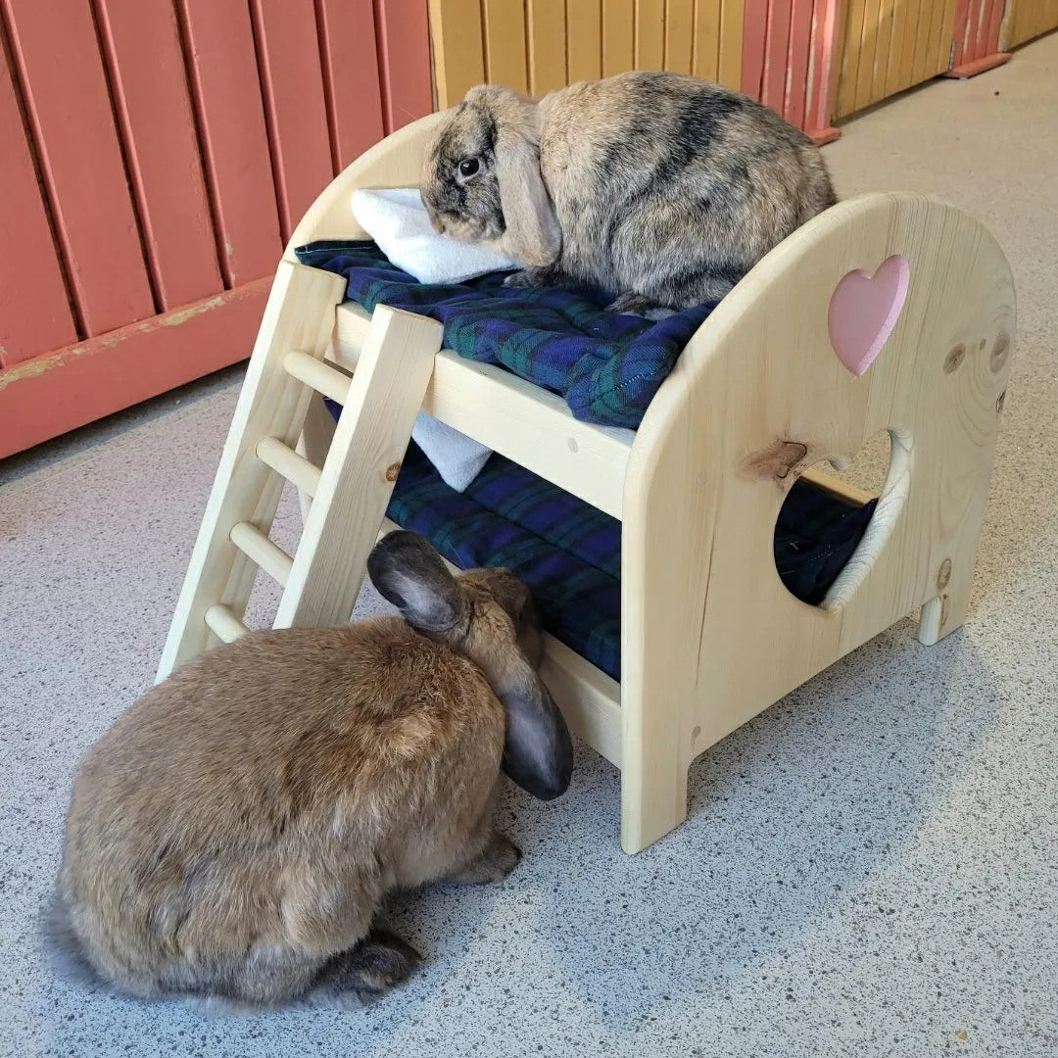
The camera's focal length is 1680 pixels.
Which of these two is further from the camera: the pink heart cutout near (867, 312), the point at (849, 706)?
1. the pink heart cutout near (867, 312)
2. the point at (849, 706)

2

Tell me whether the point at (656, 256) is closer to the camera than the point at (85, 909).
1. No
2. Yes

1

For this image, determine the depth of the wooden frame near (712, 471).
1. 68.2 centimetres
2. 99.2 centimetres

2

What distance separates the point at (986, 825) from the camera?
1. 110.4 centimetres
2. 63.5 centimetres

1

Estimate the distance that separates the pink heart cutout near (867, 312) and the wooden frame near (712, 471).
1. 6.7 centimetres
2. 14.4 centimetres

2

